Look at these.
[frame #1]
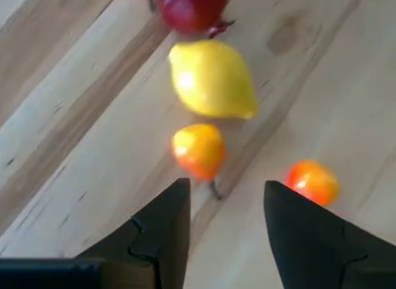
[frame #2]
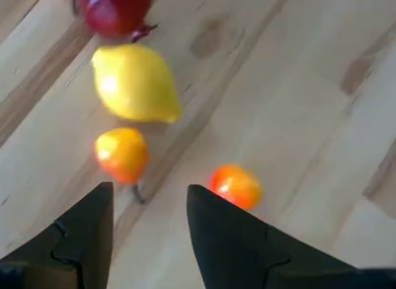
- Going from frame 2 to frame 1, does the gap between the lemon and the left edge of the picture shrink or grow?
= grow
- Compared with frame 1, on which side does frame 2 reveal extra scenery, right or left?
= right
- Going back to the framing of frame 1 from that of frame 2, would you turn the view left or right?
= left
